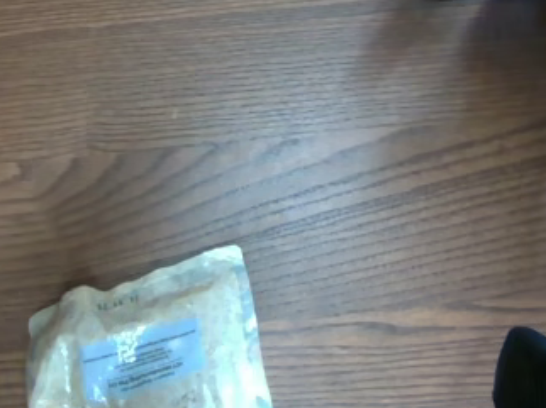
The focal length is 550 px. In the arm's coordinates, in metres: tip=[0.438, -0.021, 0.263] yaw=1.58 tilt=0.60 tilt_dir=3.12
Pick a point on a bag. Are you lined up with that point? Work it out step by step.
Bag: at (148, 380)
Where the gripper would land if it went straight down: (188, 275)
Error right in the image ≈ -0.023 m
Error up in the image ≈ -0.061 m
Image right, in the arm's axes = (cos(yaw), sin(yaw)) = (cos(1.58), sin(1.58)) = (-0.009, 1.000)
Image up, in the arm's axes = (-sin(yaw), cos(yaw)) = (-1.000, -0.009)
Move = error right * image right + error up * image up = -0.023 * (-0.009, 1.000) + (-0.061) * (-1.000, -0.009) = (0.061, -0.022) m
New position = tip + move = (0.438, -0.021) + (0.061, -0.022) = (0.499, -0.043) m
Distance to move = sqrt(0.061^2 + (-0.022)^2) = 0.065 m
Lined up (within 0.02 m)? 0.065 >= 0.02, so no
